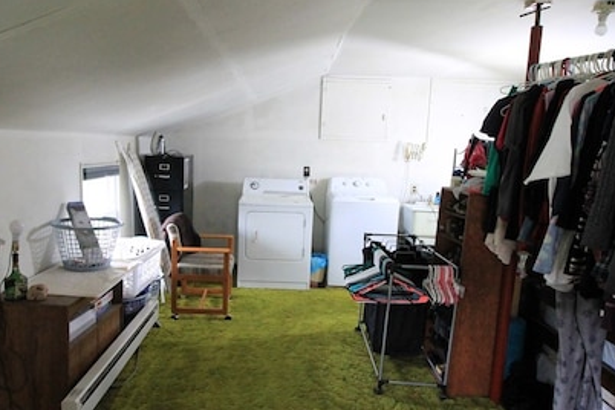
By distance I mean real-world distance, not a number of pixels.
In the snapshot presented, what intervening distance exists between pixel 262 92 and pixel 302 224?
1301 mm

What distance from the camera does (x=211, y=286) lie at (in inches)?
161

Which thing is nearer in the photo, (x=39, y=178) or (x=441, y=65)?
(x=39, y=178)

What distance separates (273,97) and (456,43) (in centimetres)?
198

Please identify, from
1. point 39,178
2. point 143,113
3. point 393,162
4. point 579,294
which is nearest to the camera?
point 579,294

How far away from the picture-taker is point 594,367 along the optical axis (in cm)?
196

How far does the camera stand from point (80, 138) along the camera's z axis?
115 inches

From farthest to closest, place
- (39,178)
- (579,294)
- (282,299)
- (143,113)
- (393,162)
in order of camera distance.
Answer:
(393,162) > (282,299) > (143,113) > (39,178) > (579,294)

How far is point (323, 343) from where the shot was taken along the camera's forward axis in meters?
3.11

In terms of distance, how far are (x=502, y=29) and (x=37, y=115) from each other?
2.83m

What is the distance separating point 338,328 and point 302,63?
2.06 meters

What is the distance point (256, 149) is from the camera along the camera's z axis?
15.8 ft

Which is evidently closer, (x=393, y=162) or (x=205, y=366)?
(x=205, y=366)

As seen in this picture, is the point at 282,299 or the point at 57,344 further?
the point at 282,299

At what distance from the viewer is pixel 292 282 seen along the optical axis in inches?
168

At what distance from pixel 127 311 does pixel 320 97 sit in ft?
9.97

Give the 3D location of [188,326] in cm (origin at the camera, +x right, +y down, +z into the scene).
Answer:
(-91, 93, 322)

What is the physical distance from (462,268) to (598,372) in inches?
29.7

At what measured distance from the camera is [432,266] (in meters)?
2.47

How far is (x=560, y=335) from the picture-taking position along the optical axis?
2.03 m

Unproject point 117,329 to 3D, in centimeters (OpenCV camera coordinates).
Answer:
(-119, 78, 258)

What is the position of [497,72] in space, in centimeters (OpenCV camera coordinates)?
(192, -134, 470)

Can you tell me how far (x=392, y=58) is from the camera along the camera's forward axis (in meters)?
3.98
